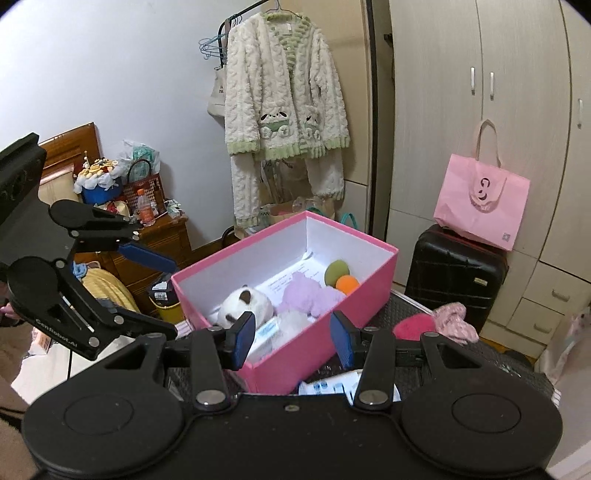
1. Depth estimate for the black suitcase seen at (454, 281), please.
824mm
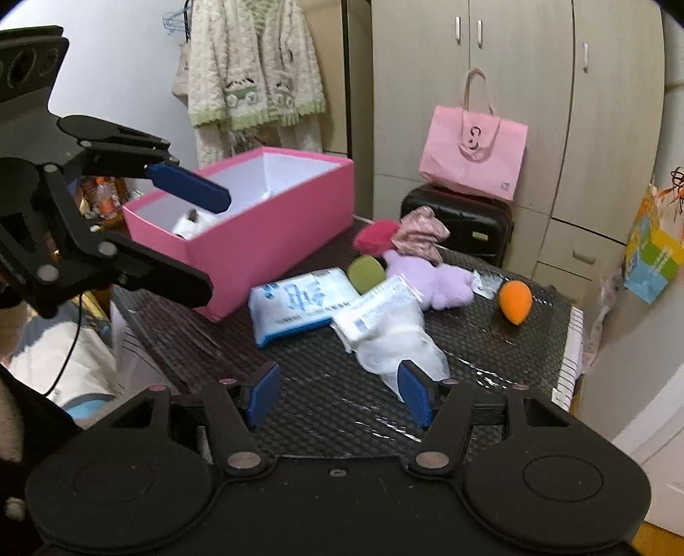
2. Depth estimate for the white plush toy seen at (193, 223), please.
393mm
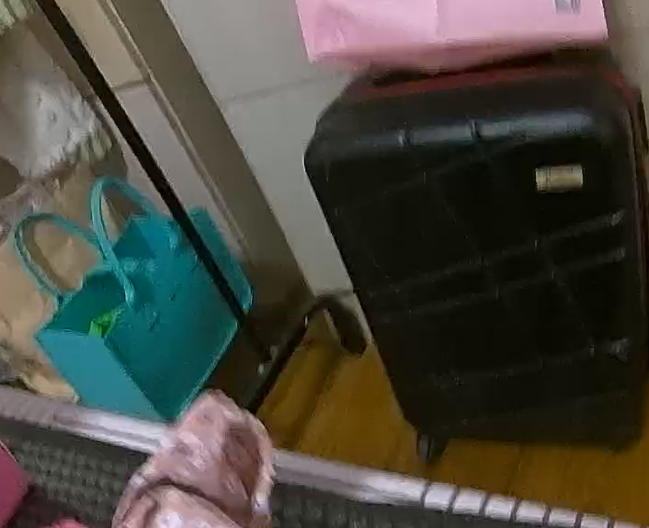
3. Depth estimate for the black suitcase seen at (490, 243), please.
705mm
